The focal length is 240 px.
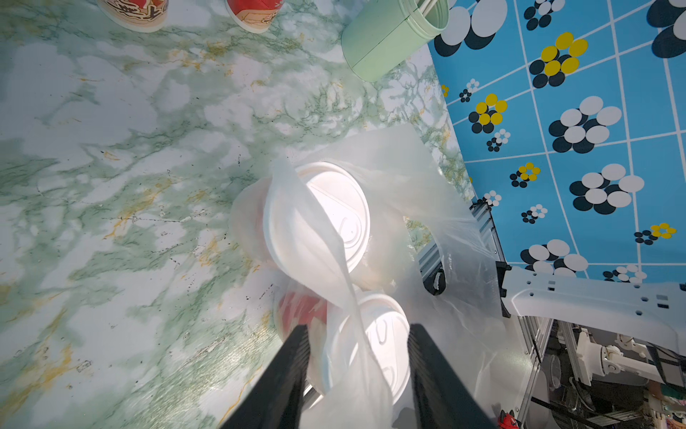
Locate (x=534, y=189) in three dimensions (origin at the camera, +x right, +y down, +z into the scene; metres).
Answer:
(0.472, -0.030, 0.630)

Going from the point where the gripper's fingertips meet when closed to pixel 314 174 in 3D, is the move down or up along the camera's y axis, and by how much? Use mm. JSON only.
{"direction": "up", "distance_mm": 70}

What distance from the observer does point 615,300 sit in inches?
12.48

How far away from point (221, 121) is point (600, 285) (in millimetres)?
561

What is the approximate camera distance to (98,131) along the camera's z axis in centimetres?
23.5

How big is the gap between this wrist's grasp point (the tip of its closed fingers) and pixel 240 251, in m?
0.252

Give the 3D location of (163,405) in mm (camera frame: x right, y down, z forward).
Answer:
(-194, 194, 244)

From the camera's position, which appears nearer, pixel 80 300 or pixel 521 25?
pixel 80 300

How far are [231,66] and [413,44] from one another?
27.4 cm

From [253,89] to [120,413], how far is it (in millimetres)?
359

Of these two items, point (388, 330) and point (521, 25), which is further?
point (521, 25)

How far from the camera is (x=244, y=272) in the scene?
0.993ft

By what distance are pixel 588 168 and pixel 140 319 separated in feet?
2.698

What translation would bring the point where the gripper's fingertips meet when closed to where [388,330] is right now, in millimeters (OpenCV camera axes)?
(28, 47, 100)

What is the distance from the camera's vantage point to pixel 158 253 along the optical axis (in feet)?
0.832

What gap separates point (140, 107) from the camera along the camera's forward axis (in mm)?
256

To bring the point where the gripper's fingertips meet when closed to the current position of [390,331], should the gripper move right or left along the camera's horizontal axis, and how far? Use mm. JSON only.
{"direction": "right", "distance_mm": 30}

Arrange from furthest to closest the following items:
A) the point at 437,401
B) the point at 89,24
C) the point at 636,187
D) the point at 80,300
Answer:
the point at 636,187 → the point at 89,24 → the point at 80,300 → the point at 437,401

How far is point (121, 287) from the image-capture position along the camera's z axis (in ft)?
0.766

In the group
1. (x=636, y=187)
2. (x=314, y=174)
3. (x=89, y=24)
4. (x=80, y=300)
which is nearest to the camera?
(x=314, y=174)

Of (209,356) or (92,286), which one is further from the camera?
(209,356)

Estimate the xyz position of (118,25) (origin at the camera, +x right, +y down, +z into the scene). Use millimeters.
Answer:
(-249, -173, 252)

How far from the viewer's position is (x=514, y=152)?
630 millimetres

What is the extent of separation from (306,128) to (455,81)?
49.5 centimetres

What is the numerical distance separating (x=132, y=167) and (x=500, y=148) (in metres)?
0.749

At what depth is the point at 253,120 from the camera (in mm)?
330

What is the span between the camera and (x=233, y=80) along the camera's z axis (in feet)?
1.043
